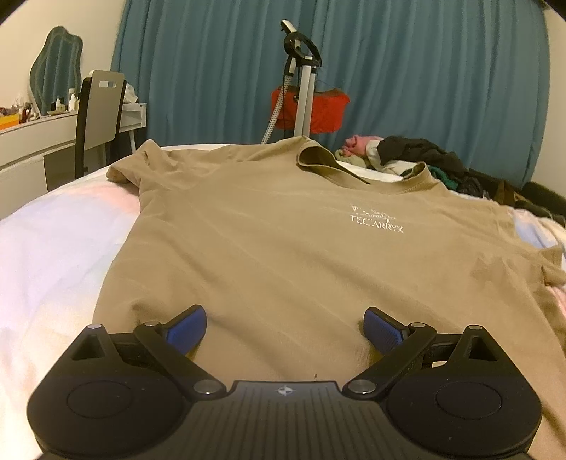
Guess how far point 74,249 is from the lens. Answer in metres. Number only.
0.159
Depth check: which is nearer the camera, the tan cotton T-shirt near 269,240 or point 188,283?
point 188,283
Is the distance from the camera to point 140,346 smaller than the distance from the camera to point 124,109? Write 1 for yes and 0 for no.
1
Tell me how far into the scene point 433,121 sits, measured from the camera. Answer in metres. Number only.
1.324
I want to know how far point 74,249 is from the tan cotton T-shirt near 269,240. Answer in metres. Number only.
0.168
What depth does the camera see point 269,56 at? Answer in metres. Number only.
1.290
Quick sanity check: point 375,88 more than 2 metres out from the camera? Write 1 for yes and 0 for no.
0
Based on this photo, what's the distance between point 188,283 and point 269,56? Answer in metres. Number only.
1.617
